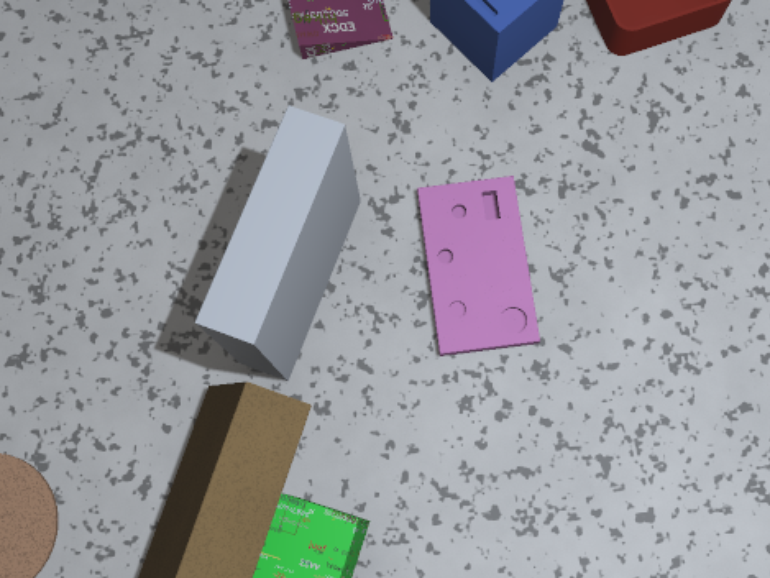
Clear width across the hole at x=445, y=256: 0.011 m
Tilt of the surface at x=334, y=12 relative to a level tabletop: 17 degrees
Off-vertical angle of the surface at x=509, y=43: 0 degrees
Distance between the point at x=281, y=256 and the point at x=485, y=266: 0.176 m
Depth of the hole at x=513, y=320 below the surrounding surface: 0.004 m
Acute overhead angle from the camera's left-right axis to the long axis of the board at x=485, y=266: 83 degrees
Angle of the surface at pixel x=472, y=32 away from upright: 0 degrees
